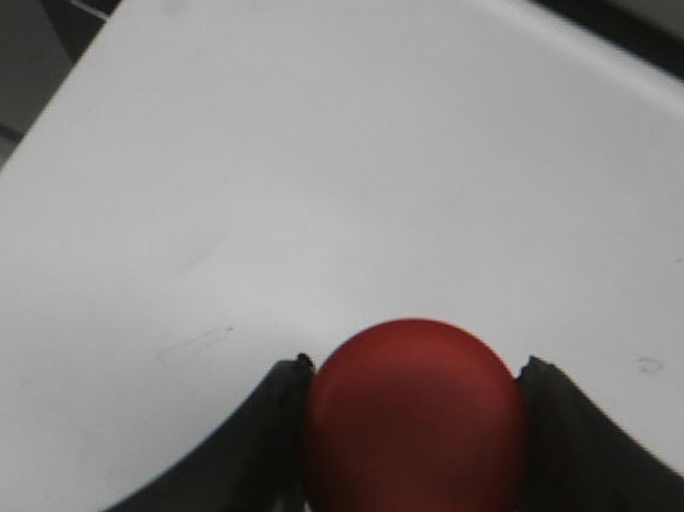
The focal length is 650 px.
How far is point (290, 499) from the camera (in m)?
0.104
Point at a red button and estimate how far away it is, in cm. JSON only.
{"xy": [415, 439], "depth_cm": 10.4}
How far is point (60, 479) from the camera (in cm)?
19.5
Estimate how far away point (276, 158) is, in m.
0.233
